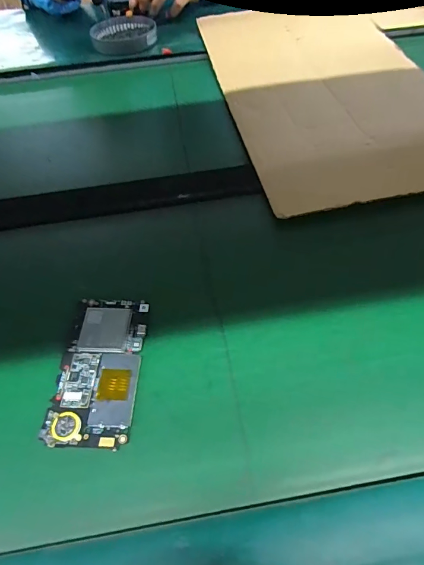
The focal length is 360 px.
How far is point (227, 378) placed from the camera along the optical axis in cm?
29.3

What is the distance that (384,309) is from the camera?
0.319 meters

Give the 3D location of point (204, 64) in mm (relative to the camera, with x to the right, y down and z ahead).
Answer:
(-12, -352, 588)

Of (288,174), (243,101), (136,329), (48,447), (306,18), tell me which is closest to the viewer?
(48,447)

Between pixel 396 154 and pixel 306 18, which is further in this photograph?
pixel 306 18

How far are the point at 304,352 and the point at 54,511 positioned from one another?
0.215 meters

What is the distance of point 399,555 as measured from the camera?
220 millimetres

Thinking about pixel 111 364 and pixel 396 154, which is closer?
pixel 111 364

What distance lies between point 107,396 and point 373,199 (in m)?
0.328

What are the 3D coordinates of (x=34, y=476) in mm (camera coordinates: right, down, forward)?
(-128, 140, 262)

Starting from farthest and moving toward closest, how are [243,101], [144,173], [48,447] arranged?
[144,173], [243,101], [48,447]

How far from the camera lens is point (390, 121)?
0.467 metres

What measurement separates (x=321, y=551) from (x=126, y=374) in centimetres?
17.8

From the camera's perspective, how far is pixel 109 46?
618 millimetres

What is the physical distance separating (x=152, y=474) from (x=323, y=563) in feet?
0.388

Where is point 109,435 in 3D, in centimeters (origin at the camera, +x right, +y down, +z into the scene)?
(-7.6, 11.4, 27.0)

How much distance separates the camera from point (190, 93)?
21.35 inches

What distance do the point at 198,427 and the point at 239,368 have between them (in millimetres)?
57

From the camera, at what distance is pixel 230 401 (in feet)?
0.927

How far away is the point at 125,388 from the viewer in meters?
0.288

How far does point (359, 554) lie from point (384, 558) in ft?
0.049

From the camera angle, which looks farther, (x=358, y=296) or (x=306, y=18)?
(x=306, y=18)

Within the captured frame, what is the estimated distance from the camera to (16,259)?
393 mm
